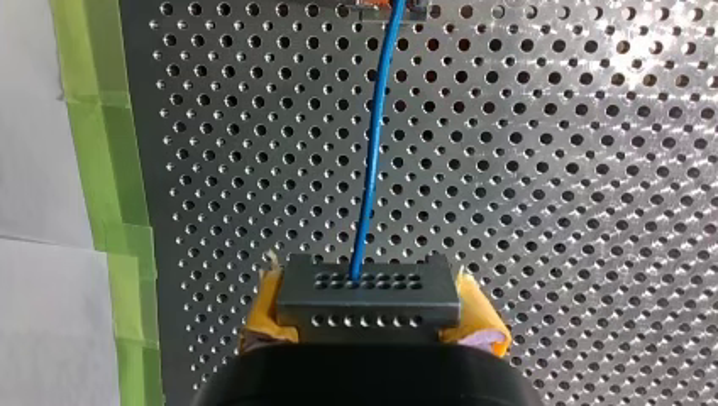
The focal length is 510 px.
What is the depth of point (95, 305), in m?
0.438
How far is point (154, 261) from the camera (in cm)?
41.5
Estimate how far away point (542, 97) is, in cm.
34.1
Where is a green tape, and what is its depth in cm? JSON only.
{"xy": [127, 246], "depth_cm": 41.2}
